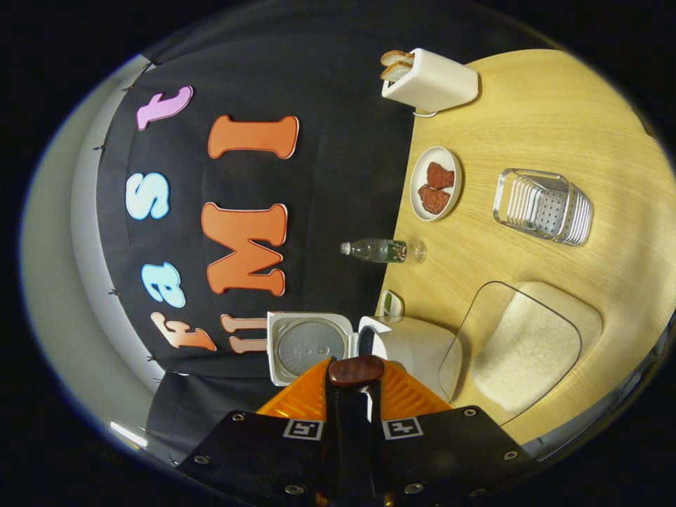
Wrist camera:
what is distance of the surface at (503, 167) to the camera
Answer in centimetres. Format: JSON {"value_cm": 29}
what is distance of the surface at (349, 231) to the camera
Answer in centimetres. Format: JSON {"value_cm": 77}
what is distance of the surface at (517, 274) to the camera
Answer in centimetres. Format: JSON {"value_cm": 27}
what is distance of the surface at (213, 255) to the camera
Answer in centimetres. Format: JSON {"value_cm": 74}
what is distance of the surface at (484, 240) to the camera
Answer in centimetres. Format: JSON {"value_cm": 36}
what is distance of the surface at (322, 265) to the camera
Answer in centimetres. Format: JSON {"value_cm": 81}
